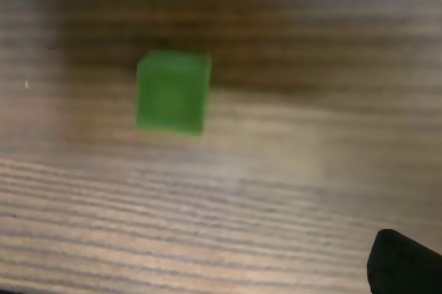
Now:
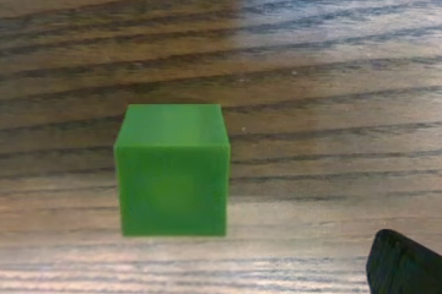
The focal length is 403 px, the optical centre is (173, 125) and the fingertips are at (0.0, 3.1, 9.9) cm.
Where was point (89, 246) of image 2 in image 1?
[111, 154]
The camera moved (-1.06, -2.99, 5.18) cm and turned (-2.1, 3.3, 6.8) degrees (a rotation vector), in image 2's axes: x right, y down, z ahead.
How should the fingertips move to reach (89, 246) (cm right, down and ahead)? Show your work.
Match in image 1: (111, 154)
Lens distortion: small
Without the rotation = (111, 154) rotated by (2.1, -3.3, -6.8) degrees = (90, 148)
Disparity in y = 148 - 246 = -98 px
Pixels from centre = 148 - 125 = 23 px
Depth = (focal length * move down - pixels from centre * move ahead) / disparity = (403 * (-2.99) - 23 * 5.18) / (-98) = (-1204.97 - 119.14) / (-98) = -1324.11 / (-98) = 13.5 cm
Right of the camera = (x - centre x) * depth / focal length = (89 - 173) * 13.5 / 403 = -2.8 cm
Down from the camera = (y - centre y) * depth / focal length = (246 - 125) * 13.5 / 403 = 4.1 cm
Offset = (right, down, depth) - fingertips = (-2.8, 4.1, 13.5) - (0.0, 3.1, 9.9) = (-2.8, 1.0, 3.6) cm
If I closed now, would that point be between the fingertips? no
